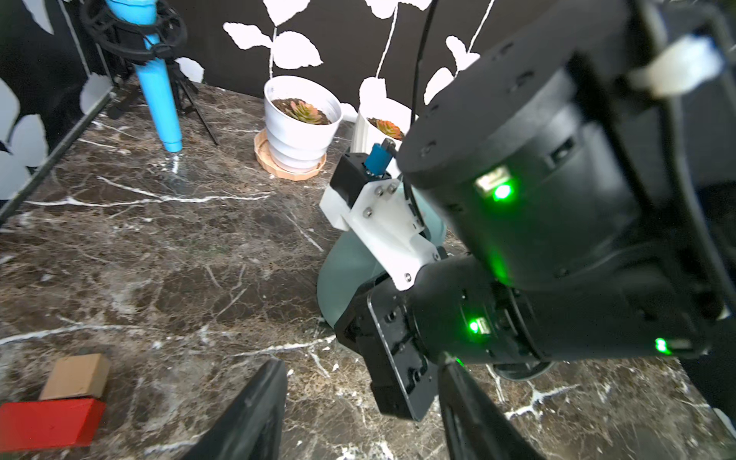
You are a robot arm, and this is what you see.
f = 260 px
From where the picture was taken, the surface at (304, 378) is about 29.9 cm away.
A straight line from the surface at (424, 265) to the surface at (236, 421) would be 12.1 cm long.
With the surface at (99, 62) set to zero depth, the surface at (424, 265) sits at -31.6 cm.
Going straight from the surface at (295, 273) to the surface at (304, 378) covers 12.7 cm.
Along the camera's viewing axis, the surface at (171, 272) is 32.0 cm out.
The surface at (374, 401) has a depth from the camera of 30.8 cm.
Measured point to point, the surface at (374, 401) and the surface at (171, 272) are 28.8 cm apart.
